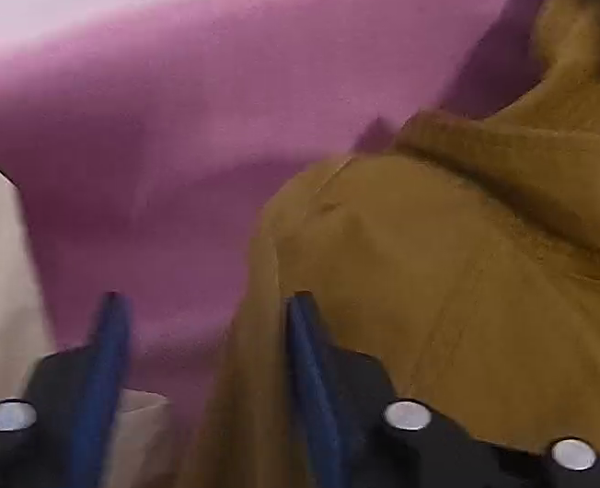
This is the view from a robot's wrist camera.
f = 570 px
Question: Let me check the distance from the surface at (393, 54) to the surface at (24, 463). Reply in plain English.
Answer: Approximately 221 mm.

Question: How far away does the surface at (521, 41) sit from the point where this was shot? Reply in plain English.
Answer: It's roughly 245 mm from the lens.

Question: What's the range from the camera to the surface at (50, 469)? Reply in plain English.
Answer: The depth is 69 mm.

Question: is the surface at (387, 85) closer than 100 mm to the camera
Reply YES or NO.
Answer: NO

